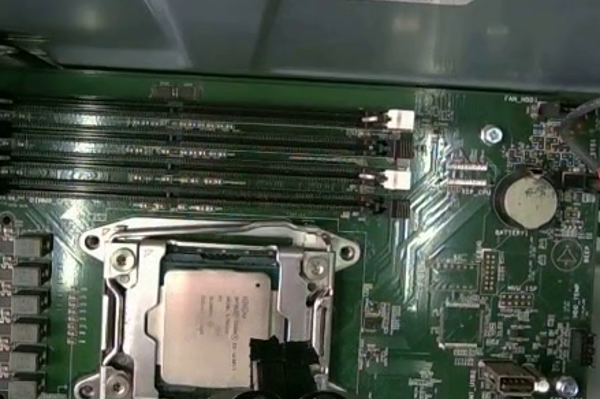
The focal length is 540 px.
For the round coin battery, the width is 2.4 centimetres.
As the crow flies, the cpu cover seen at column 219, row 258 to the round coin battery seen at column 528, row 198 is 11.6 centimetres.
